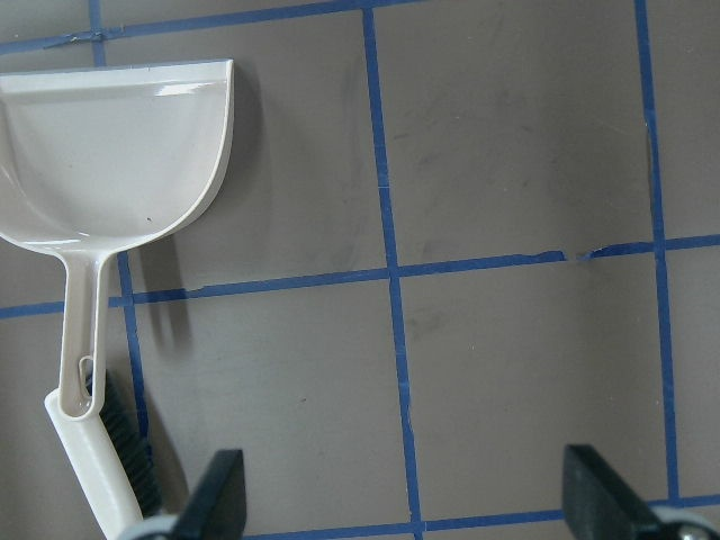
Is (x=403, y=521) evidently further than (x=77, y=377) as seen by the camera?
Yes

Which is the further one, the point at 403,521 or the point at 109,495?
the point at 403,521

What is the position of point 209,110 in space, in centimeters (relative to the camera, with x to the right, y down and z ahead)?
(-13.8, -13.7, 45.8)

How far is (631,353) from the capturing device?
1.532ft

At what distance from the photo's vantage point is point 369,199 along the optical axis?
18.23 inches

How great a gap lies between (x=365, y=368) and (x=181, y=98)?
0.291 meters

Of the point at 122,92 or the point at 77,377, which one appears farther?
the point at 122,92

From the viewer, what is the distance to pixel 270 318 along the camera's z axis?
0.473 m

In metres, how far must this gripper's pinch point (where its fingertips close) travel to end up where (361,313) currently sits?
0.312

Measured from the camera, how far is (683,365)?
1.530 ft

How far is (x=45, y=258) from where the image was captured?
475 mm

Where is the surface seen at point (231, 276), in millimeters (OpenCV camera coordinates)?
(-123, 9, 472)

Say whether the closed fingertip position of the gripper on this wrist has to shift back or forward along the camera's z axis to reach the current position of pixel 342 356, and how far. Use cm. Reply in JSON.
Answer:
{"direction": "forward", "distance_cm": 31.5}

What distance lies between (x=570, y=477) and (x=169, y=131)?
17.01 inches

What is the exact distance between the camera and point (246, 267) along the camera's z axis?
471mm

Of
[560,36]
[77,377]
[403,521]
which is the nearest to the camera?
[77,377]

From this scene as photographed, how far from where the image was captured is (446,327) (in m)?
0.470

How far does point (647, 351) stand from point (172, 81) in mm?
485

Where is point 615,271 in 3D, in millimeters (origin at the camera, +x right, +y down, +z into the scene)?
(221, 5, 462)

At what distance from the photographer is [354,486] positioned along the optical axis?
0.483 m

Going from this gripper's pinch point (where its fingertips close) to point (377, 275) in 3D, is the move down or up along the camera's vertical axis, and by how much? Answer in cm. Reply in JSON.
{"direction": "up", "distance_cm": 5.2}

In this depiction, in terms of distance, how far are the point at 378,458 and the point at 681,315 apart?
0.302 meters

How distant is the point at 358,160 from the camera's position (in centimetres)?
46.1

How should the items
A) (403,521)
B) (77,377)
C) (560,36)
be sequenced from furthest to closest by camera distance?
(403,521)
(560,36)
(77,377)

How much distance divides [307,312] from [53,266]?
237mm

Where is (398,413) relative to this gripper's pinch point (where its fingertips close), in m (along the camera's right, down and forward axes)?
(0.018, 0.075, 0.317)

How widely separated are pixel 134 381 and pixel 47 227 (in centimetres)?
16.0
